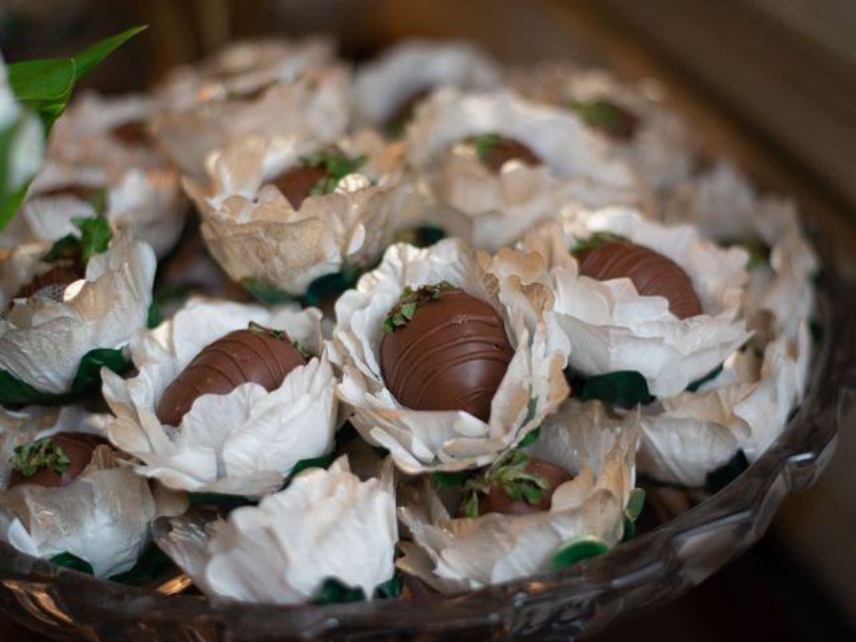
Let me know the length of the chocolate coating at (229, 369). Report lengths in centimeters. Roughly is fine. Don't use digits.
Four centimetres

What's the depth of the white paper flower wrapper at (294, 541) in this frame? Report lengths in centimeters. Roughly is fine. Don't use digits.
Forty-two centimetres

